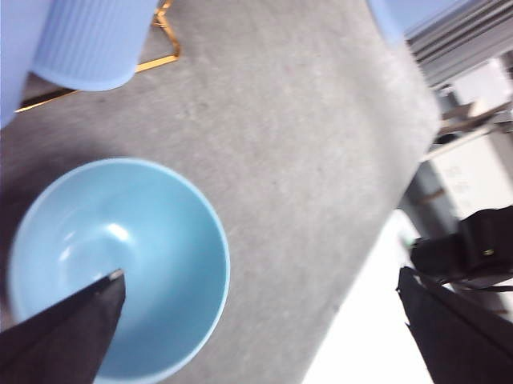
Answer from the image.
Would cropping away the right half of this picture keep the light-blue ribbed cup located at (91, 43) in view? Return JSON. Answer: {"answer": "yes"}
Does the right side of the frame lie nearer to the light-blue ribbed cup than the left side does? Return JSON. Answer: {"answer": "no"}
